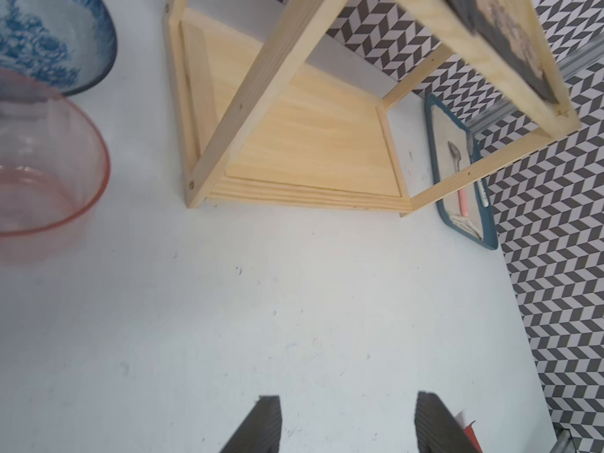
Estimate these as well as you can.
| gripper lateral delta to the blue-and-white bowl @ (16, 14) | left 206 mm |
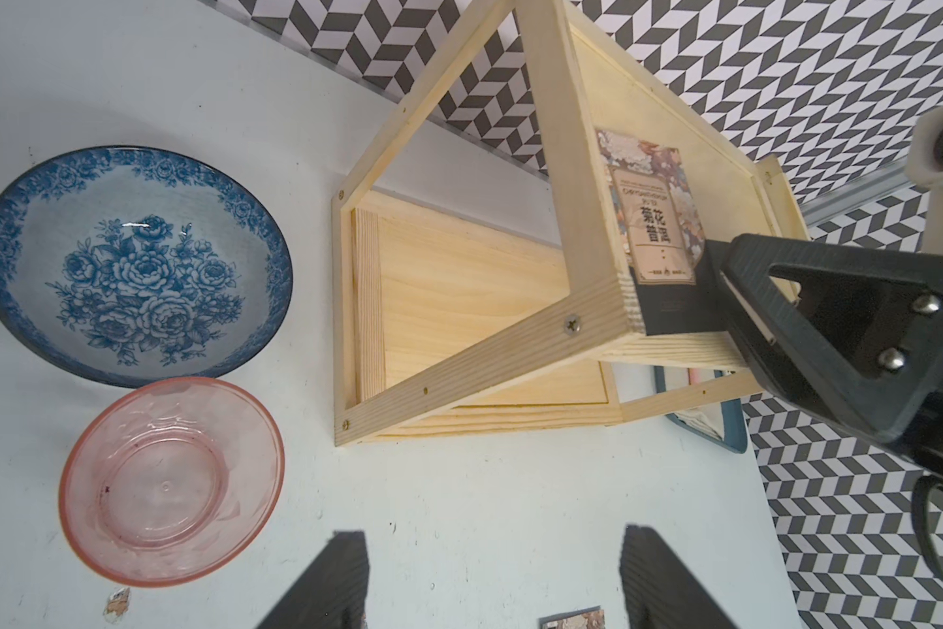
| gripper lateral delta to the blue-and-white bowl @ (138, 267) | left 188 mm |
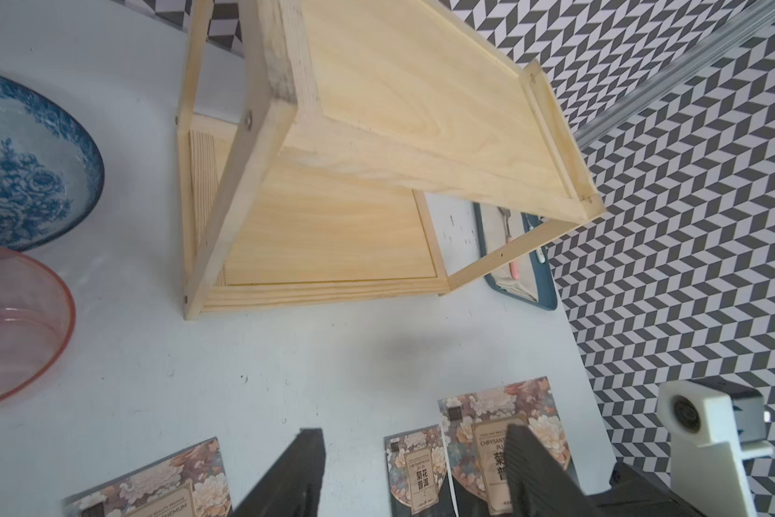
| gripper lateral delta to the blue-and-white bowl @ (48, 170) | left 247 mm |
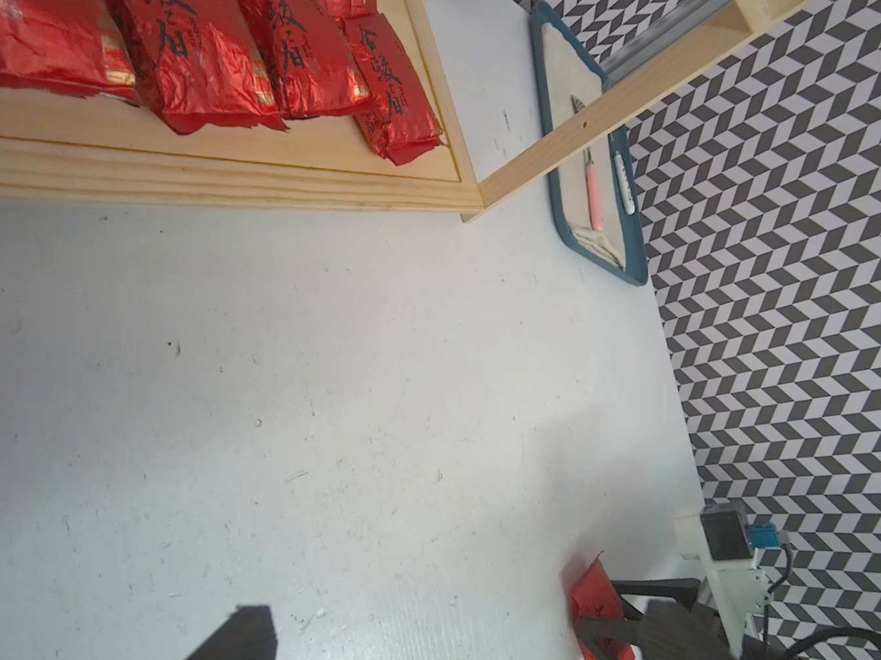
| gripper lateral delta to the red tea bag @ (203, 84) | left 101 mm |
